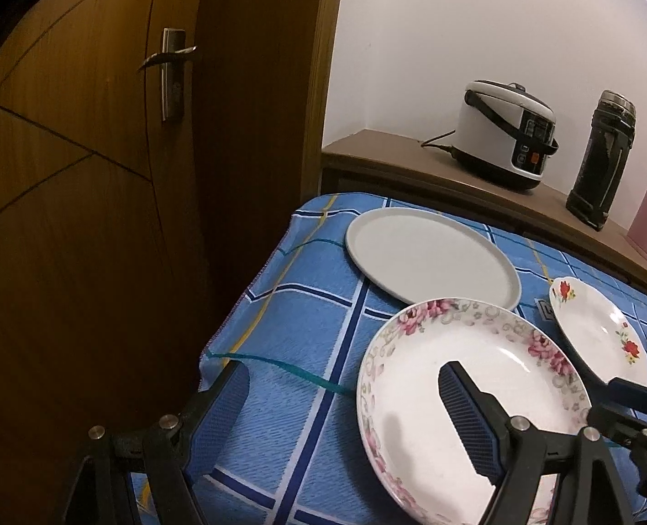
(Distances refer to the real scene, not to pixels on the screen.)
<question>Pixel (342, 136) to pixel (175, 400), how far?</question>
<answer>68.6 centimeters</answer>
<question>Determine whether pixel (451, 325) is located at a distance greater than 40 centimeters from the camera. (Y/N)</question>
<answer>N</answer>
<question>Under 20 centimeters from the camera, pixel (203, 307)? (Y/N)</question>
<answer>N</answer>
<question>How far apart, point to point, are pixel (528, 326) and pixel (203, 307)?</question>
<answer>58.9 centimeters</answer>
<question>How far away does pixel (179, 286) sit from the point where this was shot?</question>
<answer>48.4 centimeters</answer>
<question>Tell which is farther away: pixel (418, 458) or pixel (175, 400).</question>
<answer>Pixel (175, 400)</answer>
